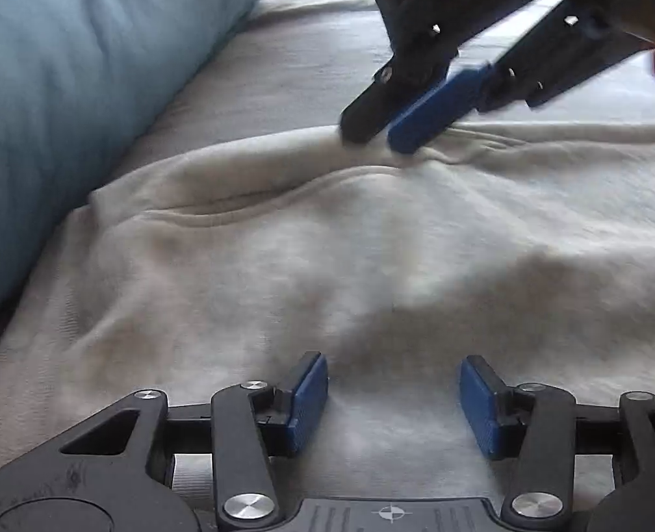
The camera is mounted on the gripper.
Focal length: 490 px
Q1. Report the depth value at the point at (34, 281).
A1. about 18.8 centimeters

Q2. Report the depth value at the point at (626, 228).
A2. about 19.6 centimeters

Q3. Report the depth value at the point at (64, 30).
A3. about 20.7 centimeters

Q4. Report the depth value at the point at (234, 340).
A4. about 16.2 centimeters

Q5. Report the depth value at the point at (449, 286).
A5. about 17.2 centimeters

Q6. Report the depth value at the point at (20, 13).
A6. about 18.9 centimeters

